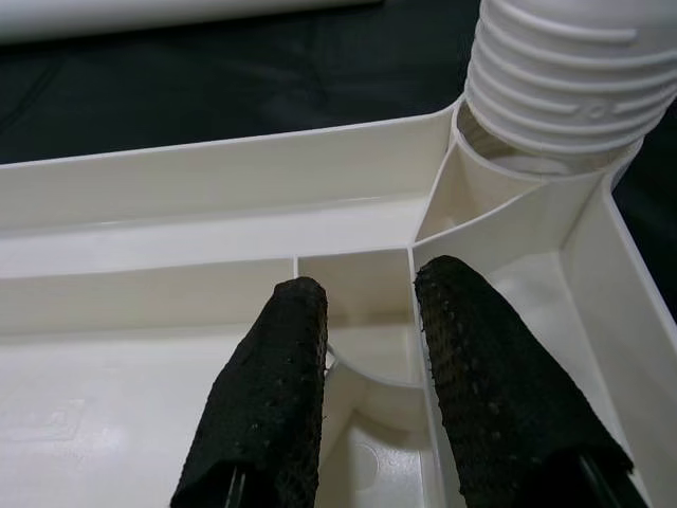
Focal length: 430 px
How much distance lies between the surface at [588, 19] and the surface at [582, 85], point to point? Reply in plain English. About 1.4 centimeters, straight-line.
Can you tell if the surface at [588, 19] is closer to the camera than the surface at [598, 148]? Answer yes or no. Yes.
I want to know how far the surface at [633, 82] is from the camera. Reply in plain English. 9.3 centimeters.
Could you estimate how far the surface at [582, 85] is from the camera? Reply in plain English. 9.4 centimeters from the camera.
